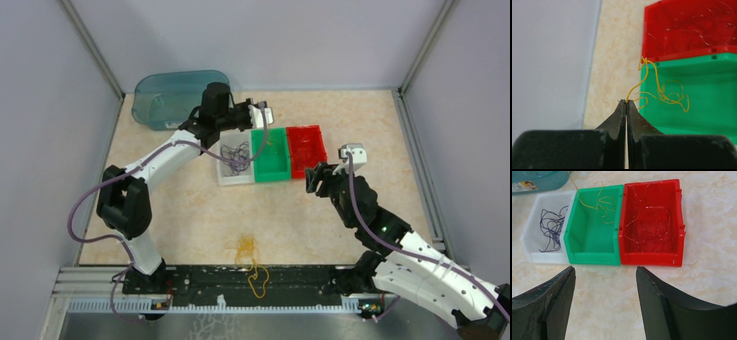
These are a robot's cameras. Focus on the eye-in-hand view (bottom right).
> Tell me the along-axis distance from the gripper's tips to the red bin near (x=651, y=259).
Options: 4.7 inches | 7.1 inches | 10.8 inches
4.7 inches
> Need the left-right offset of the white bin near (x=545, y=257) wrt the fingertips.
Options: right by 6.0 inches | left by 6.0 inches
left by 6.0 inches
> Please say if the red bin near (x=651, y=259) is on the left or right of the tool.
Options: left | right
right
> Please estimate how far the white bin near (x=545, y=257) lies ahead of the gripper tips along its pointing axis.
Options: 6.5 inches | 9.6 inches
6.5 inches
